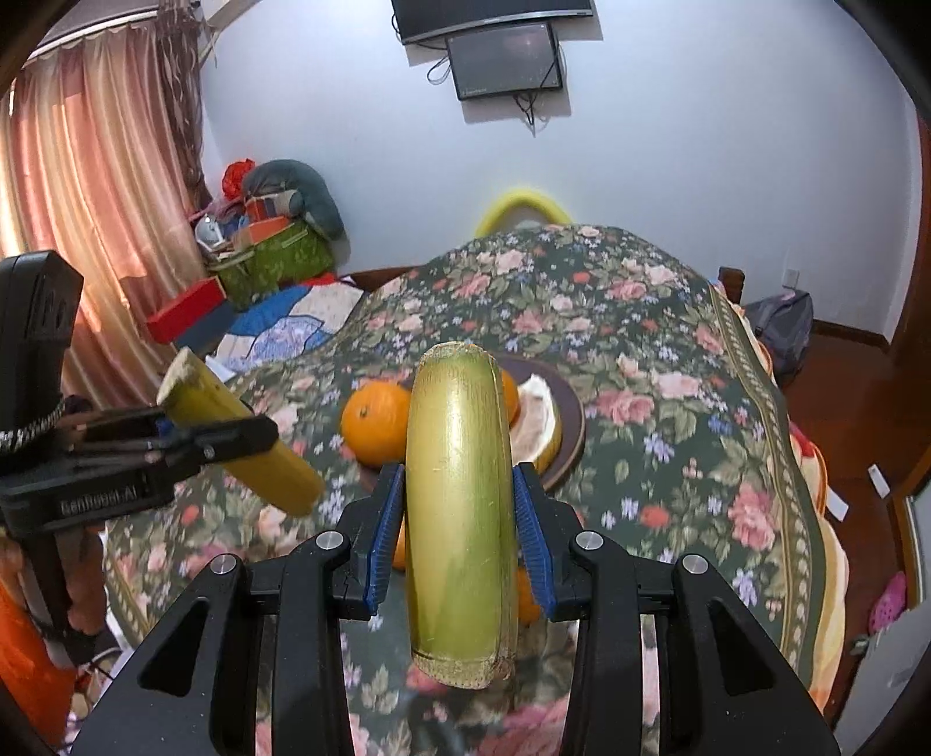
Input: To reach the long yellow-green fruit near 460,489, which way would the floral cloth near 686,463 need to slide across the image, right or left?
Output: left
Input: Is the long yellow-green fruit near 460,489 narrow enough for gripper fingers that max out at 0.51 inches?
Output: no
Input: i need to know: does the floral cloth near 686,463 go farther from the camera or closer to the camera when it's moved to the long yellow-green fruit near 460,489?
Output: closer
